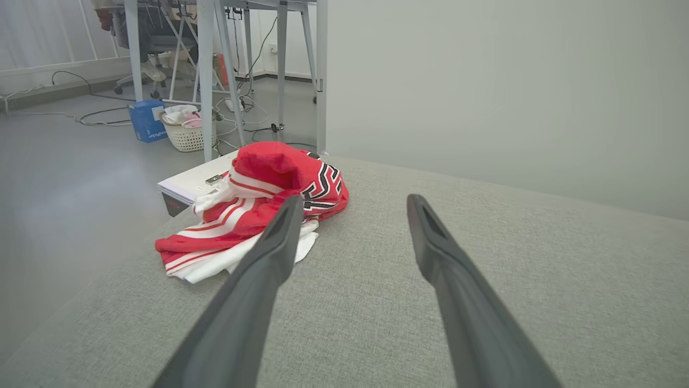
Q1. From the basket @ x=189, y=137, how far is the white box @ x=189, y=185? A rough figure will do.
A1. ~65 cm

Q2. Is the white box @ x=189, y=185 more distant from the camera than 40 cm? Yes or no?
A2. Yes

Q3. Measure how far the spot at pixel x=182, y=76 and the blue box @ x=145, y=122 are from each other. A rough figure will do.
A3. ~107 cm

Q4. So which is further, the spot at pixel x=421, y=20 or the blue box @ x=145, y=122?
A4. The blue box @ x=145, y=122

Q5. How far off is the basket @ x=189, y=137 from whoever took this picture? A rough figure will do.
A5. ~126 cm

Q6. the depth at the spot at pixel x=544, y=342? A rough figure will do.
A6. ~21 cm

Q7. How far does the camera sit from the spot at pixel x=182, y=76? A rough figure will do.
A7. ~219 cm

Q8. Give the depth of the spot at pixel x=588, y=139 relative to the camera. A rough figure will do.
A8. ~54 cm

